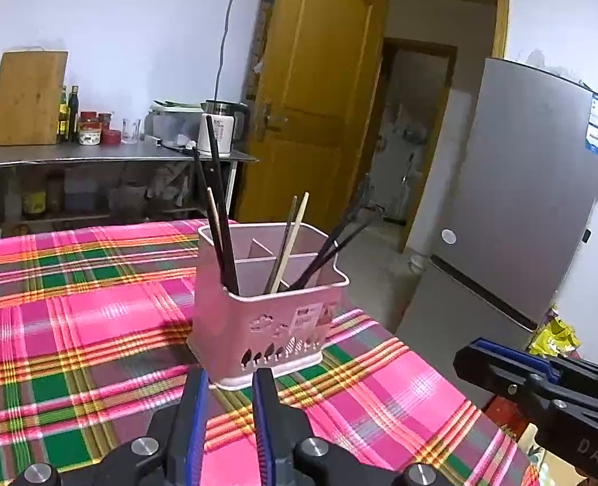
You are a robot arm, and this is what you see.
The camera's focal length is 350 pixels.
**Which is nearer to us in this shot, the surface at [218, 360] or the surface at [62, 144]?**
the surface at [218, 360]

**Which is nearer to us in this shot, the surface at [374, 461] or the surface at [178, 120]?**
the surface at [374, 461]

**Which is nearer to us in this shot, the surface at [497, 224] or the surface at [190, 424]?**
the surface at [190, 424]

**Where along the depth axis is the surface at [321, 396], counting from the camera?**
35.8cm

